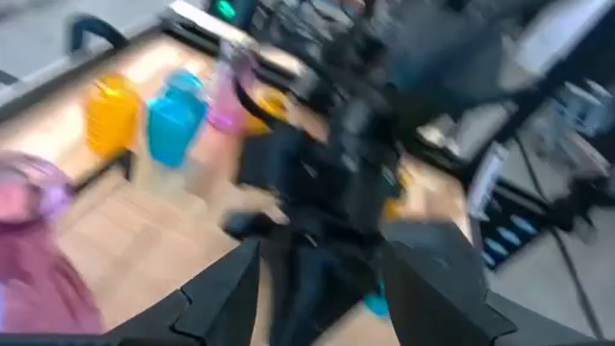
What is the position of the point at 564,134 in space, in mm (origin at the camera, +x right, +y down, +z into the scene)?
(2583, -383, 4018)

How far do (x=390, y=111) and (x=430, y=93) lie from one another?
0.029 m

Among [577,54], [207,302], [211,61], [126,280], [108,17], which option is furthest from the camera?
[108,17]

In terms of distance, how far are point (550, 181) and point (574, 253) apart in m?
1.008

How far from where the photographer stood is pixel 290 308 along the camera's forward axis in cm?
22.7

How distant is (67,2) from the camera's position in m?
2.420

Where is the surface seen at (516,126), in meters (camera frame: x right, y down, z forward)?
(0.405, -0.090, 0.774)

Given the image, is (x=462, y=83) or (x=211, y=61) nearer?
(x=462, y=83)

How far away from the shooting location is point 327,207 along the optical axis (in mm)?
235

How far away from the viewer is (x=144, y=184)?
1.692 feet

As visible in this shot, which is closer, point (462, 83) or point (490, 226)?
point (462, 83)

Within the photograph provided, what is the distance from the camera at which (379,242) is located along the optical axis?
0.749ft

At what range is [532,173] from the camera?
138.86 inches

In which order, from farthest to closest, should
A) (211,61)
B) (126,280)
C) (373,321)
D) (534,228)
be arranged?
(534,228) → (211,61) → (373,321) → (126,280)

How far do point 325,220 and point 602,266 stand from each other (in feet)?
10.813

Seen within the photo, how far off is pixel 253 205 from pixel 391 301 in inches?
18.97

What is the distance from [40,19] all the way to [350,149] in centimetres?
262.6

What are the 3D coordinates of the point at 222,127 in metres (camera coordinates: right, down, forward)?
(-0.146, -0.077, 0.664)

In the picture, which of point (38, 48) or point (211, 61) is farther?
point (38, 48)

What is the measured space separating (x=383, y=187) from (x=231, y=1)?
2264 millimetres

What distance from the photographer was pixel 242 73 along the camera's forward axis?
62.2cm

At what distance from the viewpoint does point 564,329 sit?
0.062 metres

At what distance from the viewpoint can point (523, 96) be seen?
746mm
